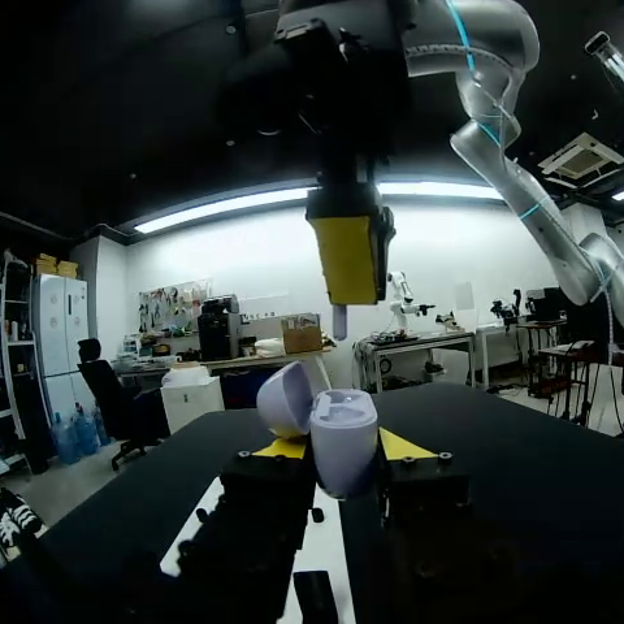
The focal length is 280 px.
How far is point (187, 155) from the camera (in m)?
2.34
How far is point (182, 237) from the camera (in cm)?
301.5
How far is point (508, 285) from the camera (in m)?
3.19
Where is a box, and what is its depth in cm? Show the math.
Position in the image: (299, 328)
Edges: (282, 335), (320, 330)
Size in the image = sqrt((320 - 282)^2 + (335 - 330)^2) = 38 px
Real size ≈ 34.2 cm
Distance from the camera = focal length * real size / size in the image = 280 * 34.2 / 38 = 252.0 cm
